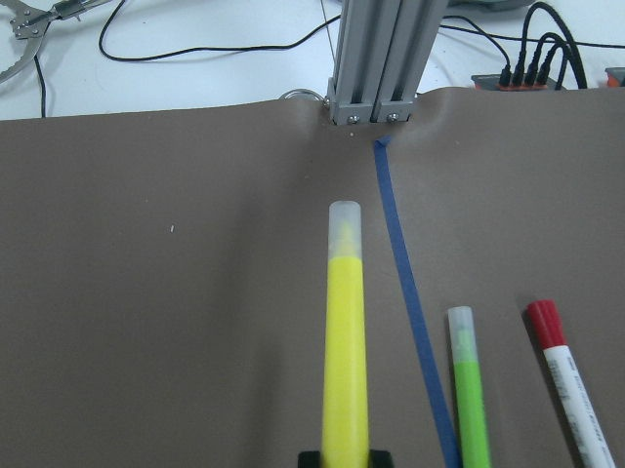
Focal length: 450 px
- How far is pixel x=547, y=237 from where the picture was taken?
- Approximately 12.5 in.
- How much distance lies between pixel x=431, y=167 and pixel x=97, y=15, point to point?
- Close to 18.5 in.
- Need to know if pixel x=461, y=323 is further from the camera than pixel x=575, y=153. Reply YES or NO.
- NO.
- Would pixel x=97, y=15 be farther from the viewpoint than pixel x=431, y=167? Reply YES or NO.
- YES.
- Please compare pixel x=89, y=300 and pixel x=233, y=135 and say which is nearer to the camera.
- Pixel x=89, y=300.
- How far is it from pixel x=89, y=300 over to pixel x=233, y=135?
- 6.1 in or so.
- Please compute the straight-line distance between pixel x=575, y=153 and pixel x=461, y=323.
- roughly 7.1 in
